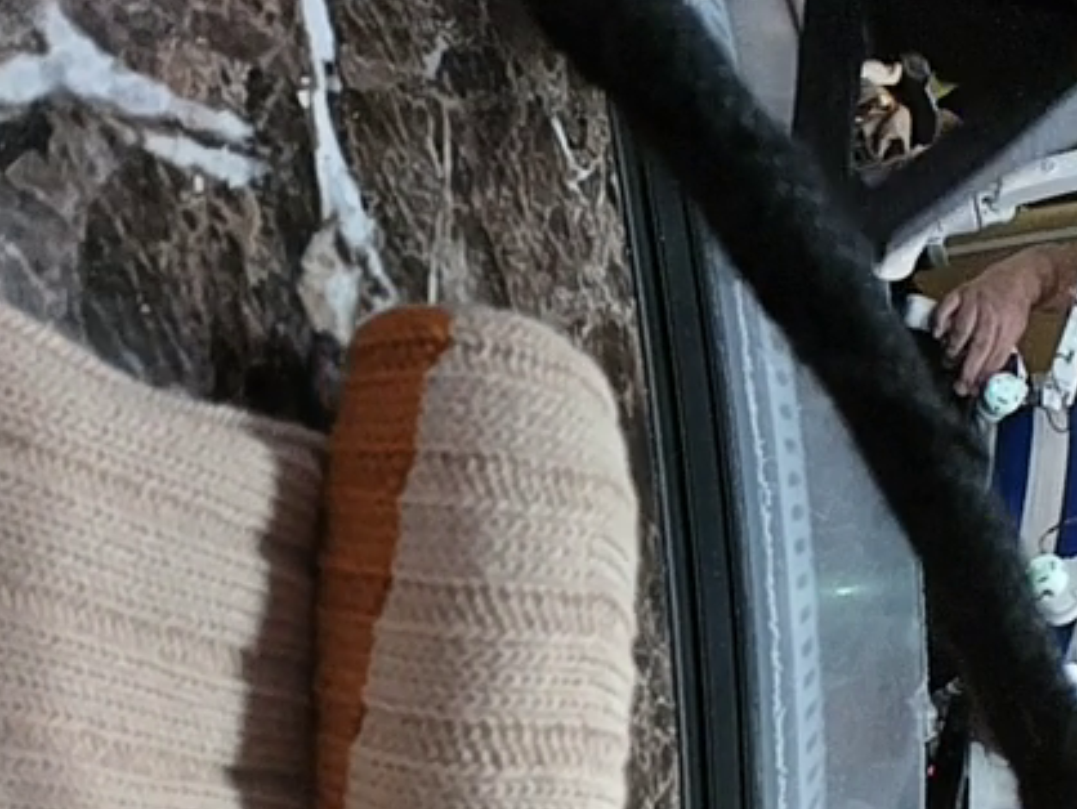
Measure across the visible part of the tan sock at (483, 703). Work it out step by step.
Actual size ≈ 3.0 cm
Edges: (320, 703), (629, 703)
Size in the image = 629 - 320 = 309 px
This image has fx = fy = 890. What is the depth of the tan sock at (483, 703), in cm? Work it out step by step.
Depth = focal length * actual size / size in the image = 890 * 3.0 / 309 = 8.6 cm
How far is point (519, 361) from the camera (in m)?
0.083
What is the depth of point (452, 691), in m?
0.078
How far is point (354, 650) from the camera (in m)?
0.082
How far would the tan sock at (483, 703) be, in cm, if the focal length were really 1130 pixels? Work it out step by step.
Depth = focal length * actual size / size in the image = 1130 * 3.0 / 309 = 11.0 cm
